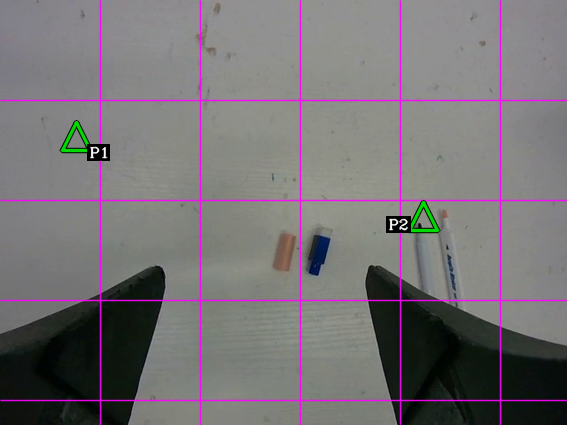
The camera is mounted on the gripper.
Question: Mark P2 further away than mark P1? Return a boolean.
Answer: true

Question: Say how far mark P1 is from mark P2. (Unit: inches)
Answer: Looks like 11.8 inches.

